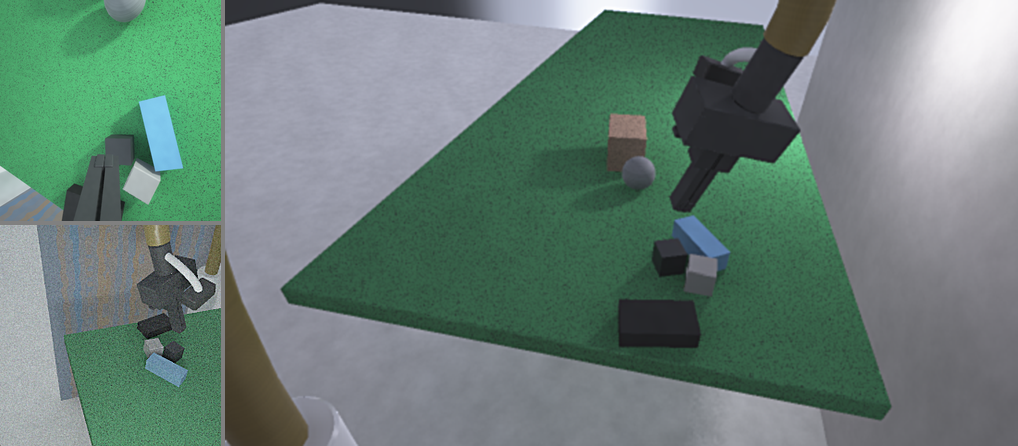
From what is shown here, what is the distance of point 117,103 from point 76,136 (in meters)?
0.089

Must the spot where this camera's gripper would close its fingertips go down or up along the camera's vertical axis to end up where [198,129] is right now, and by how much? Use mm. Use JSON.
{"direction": "up", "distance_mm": 25}

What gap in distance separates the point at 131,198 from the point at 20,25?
0.365 m

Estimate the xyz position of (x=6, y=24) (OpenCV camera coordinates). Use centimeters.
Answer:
(-20.7, -17.0, 30.0)

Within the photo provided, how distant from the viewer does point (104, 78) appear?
24.1 centimetres

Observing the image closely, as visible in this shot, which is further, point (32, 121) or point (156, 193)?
point (32, 121)

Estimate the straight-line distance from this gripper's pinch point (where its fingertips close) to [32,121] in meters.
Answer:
0.206

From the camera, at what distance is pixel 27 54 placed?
286mm

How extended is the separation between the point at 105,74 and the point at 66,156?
0.155m

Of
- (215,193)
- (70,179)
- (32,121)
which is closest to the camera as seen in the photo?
(215,193)

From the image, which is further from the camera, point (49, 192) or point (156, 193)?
point (49, 192)

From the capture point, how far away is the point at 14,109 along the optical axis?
0.295 metres

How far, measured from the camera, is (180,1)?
0.209 meters

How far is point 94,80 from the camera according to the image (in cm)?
24.6

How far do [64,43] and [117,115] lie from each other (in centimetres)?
15.6

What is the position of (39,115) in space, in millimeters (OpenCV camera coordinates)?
(-131, 10, 278)

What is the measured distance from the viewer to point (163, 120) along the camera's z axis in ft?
0.619

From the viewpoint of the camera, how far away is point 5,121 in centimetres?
30.2

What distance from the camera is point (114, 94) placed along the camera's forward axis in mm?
237

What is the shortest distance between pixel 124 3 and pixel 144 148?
0.635 ft

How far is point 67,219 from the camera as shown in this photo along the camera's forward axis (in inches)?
9.21

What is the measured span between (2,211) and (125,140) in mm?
677

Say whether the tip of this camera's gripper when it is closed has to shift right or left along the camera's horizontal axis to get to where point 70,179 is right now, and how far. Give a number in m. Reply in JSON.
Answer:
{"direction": "left", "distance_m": 0.063}

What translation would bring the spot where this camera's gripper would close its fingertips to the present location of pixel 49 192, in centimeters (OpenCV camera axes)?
(-10.5, 9.7, 13.5)

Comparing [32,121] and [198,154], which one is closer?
[198,154]

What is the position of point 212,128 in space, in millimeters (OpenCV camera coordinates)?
(134, 24, 199)

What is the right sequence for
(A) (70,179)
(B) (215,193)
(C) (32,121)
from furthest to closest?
(C) (32,121), (A) (70,179), (B) (215,193)
